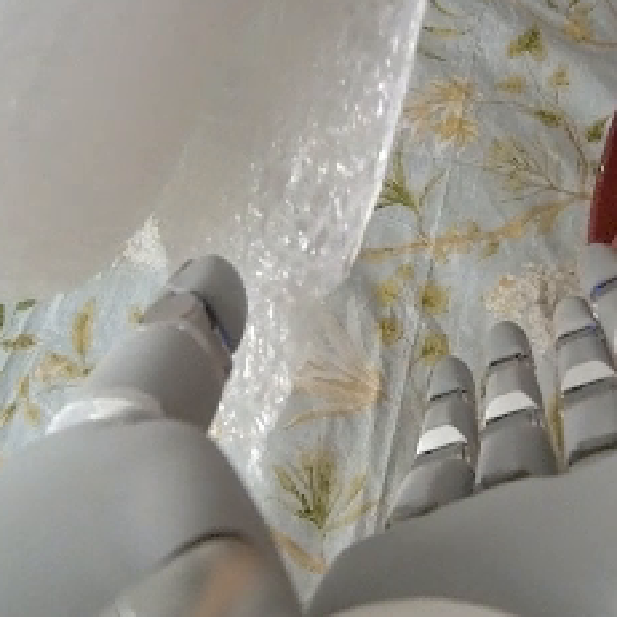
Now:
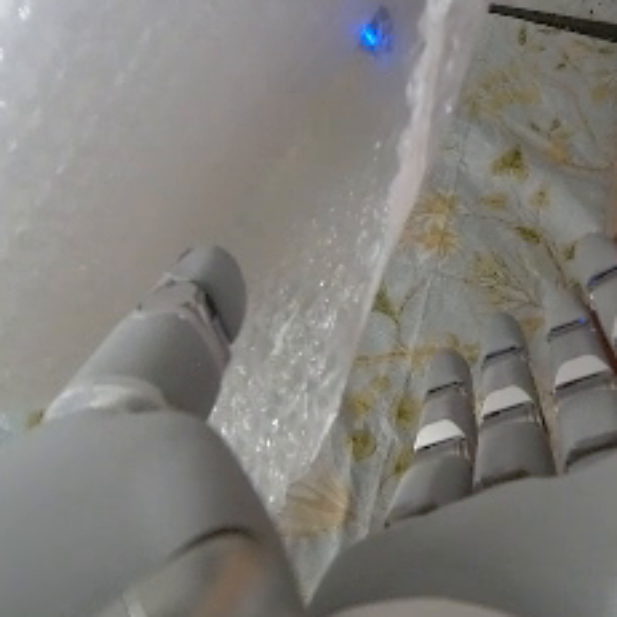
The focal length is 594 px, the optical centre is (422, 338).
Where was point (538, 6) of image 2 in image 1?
out of view
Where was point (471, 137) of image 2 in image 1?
[486, 19]
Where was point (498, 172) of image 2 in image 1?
[514, 55]
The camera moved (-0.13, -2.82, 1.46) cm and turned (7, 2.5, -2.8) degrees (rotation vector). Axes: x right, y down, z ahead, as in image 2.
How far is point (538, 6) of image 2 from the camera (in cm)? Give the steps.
Same point in image 1: out of view, so can't triangulate
Depth by eye ≈ 90.6 cm
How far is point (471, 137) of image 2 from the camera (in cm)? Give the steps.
Same point in image 1: (486, 19)
Lens distortion: small, but non-square pixels can throw off triangulation
Depth by eye ≈ 73.0 cm
